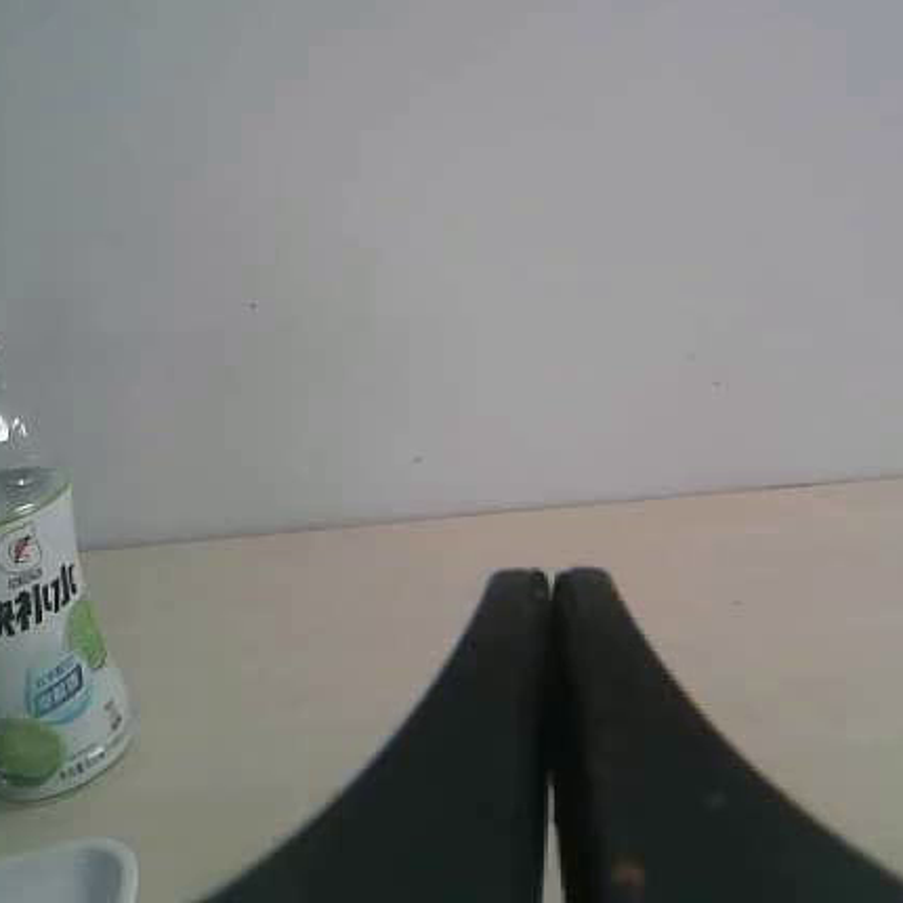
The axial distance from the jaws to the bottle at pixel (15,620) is 28.8 cm.
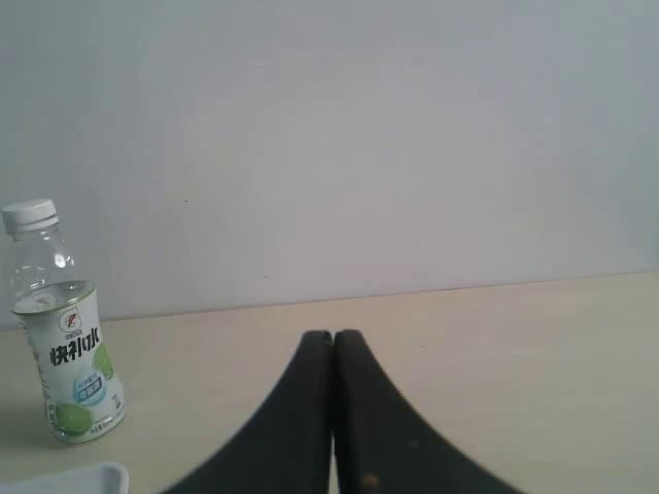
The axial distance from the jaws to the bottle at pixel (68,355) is 28.7 cm.
